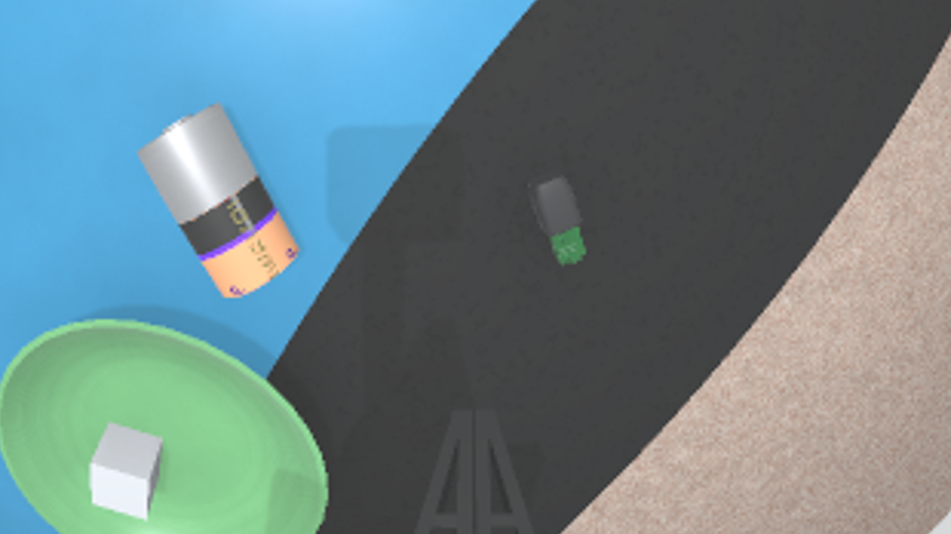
Question: Is the TCP nearer the plug seen at (556, 216) or the cube seen at (127, 471)?
Answer: plug

Question: The bowl seen at (210, 452), left or right of the fingertips, and how much? Use cm. Round it.
Answer: left by 13

Question: I need to line up with the battery seen at (219, 201). How far sideways? Use cm. Round it.
Answer: left by 8

Question: What's the straight-line gap from fingertip to the surface at (391, 360)? Use cm. Round it. Digits only.
Answer: 12

Question: Please estimate how far the bowl seen at (210, 452) lies ahead of the gripper tips along its pointing axis. Use cm. Round it. Digits only.
Answer: 6

